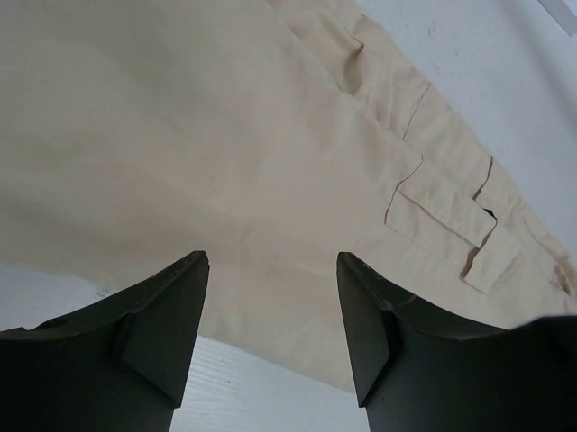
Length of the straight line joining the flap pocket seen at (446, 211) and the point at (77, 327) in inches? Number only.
14.7
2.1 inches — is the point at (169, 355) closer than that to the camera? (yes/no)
No
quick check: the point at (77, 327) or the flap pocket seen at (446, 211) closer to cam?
point at (77, 327)
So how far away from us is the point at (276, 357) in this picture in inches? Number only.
11.6
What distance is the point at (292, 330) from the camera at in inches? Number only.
11.7
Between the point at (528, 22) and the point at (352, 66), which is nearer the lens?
point at (352, 66)
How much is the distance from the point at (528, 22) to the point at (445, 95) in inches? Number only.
6.7
